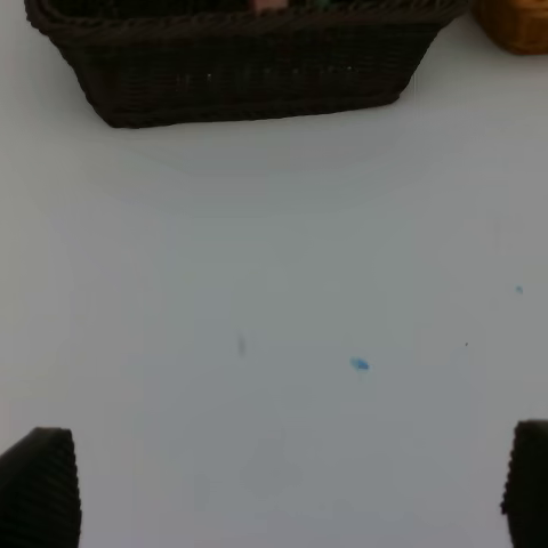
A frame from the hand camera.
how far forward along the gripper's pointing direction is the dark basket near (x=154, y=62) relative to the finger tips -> ~37.2 centimetres.
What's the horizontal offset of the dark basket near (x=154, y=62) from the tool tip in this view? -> 7.9 centimetres left.
